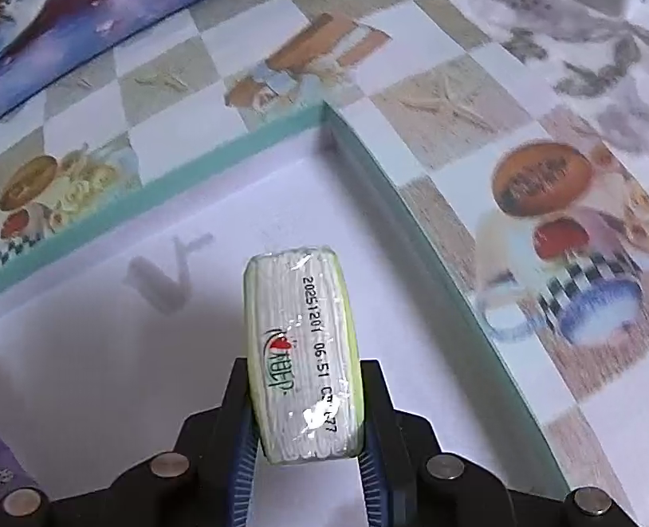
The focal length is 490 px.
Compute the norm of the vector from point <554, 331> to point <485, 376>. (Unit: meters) That's roughly 0.038 meters.
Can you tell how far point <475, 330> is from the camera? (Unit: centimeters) Estimated at 16.3 centimeters.
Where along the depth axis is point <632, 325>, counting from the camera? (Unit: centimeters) I'd estimate 17.3 centimeters.
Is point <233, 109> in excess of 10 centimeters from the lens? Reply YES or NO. YES
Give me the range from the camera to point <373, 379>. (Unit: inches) I'd say 4.3 inches.
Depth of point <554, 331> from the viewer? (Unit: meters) Roughly 0.181 meters from the viewpoint.
